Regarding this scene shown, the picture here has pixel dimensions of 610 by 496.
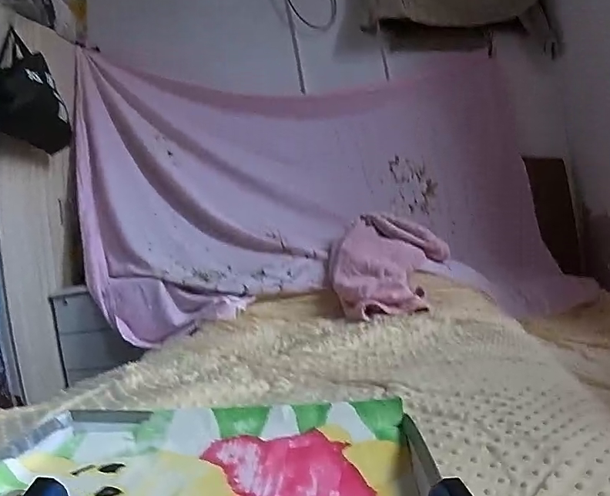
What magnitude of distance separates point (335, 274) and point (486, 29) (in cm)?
130.6

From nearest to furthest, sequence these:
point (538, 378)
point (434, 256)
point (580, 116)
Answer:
point (538, 378), point (434, 256), point (580, 116)

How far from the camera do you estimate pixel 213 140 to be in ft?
5.80

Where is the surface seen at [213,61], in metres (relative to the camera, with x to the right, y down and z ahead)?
(-0.353, -0.801, 1.870)

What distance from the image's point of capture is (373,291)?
3.825 ft

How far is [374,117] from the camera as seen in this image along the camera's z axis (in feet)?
5.83

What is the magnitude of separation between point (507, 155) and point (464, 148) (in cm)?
17.3

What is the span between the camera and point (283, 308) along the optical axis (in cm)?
129.6

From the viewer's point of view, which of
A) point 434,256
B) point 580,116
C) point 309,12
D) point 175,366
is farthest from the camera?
point 309,12

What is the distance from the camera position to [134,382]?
2.027 ft

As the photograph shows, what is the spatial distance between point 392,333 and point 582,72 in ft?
4.38

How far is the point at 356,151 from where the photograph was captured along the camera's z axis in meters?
1.75

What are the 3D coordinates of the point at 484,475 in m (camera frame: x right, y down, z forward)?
(0.149, 0.172, 0.328)

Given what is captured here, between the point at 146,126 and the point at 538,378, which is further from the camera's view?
the point at 146,126

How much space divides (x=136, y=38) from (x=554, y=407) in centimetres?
210.8

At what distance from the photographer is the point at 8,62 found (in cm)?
129.5

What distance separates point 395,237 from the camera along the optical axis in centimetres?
142.4

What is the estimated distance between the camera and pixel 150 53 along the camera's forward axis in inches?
74.69

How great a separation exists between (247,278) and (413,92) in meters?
1.01

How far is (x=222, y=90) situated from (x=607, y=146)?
4.776 ft

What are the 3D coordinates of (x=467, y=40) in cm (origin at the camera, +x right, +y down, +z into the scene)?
(68.3, -88.4, 175.8)

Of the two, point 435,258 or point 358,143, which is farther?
point 358,143

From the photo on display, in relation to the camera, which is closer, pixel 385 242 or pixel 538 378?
pixel 538 378
